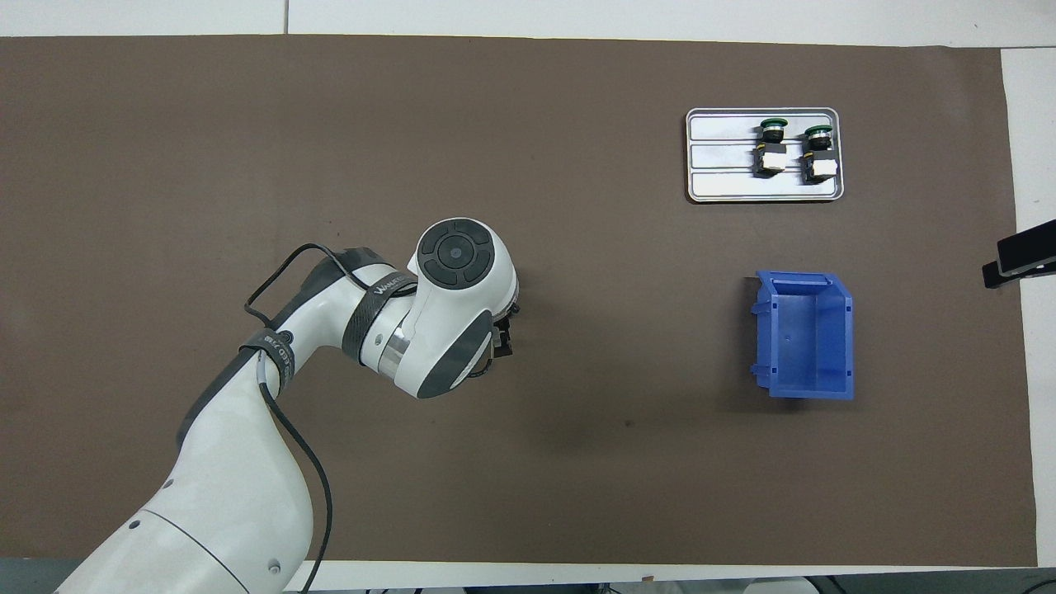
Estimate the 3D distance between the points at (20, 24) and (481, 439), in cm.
97.3
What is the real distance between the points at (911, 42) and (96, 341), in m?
1.333
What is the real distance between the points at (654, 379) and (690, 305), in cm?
12.3
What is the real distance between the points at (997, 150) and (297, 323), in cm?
103.8
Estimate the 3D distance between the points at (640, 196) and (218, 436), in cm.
66.1
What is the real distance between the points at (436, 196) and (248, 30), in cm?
39.8
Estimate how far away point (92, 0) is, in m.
0.898
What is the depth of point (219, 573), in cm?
34.6
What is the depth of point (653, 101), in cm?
88.2
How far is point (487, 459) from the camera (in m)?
0.835
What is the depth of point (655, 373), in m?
0.844
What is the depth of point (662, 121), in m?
0.878
